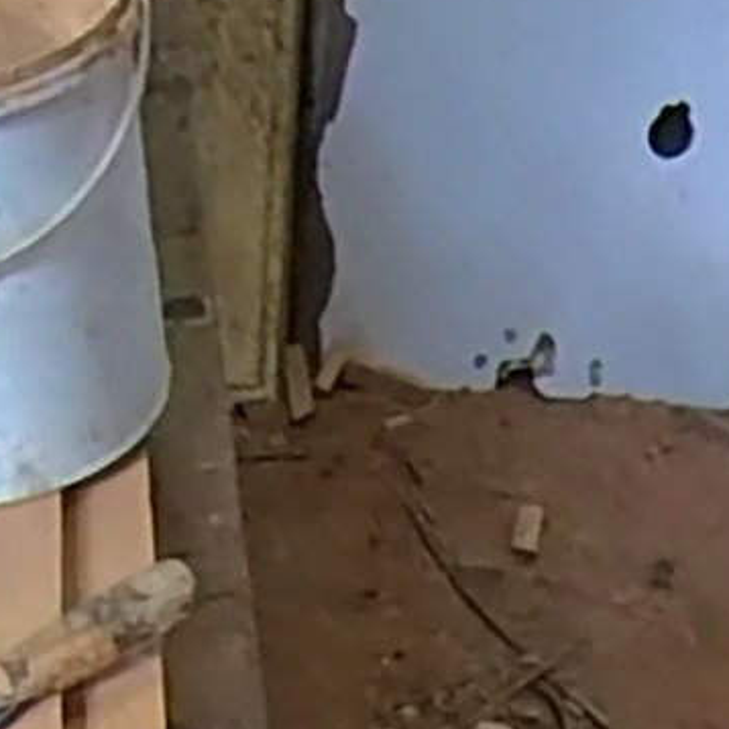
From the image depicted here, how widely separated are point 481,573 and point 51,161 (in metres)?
1.314

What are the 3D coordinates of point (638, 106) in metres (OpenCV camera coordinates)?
(0.366, -0.344, 2.229)

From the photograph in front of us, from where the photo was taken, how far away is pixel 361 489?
1.951 metres

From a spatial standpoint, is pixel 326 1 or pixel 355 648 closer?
pixel 355 648

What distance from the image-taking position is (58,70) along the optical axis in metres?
0.592

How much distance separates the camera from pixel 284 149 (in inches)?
85.23

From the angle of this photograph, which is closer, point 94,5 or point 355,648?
point 94,5

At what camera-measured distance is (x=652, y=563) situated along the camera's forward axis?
1.904m

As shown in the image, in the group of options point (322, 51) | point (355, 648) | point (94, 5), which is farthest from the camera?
point (322, 51)

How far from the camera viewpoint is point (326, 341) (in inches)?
83.78

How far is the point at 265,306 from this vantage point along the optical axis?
2084mm

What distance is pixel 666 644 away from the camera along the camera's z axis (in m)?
1.802

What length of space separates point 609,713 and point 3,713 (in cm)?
122.3

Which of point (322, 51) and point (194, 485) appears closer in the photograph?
point (194, 485)

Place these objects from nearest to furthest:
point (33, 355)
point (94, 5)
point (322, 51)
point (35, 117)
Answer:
point (35, 117)
point (33, 355)
point (94, 5)
point (322, 51)

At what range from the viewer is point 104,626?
586 mm

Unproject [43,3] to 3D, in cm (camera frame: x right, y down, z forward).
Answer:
(-14.2, -16.0, 72.4)

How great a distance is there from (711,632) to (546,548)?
0.683 ft

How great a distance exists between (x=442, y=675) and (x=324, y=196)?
732mm

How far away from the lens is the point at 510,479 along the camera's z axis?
200.2cm

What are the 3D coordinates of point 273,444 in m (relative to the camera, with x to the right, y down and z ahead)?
(-0.113, 0.100, 2.013)

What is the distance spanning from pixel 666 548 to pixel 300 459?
1.486ft

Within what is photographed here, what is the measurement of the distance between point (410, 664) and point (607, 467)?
0.479m
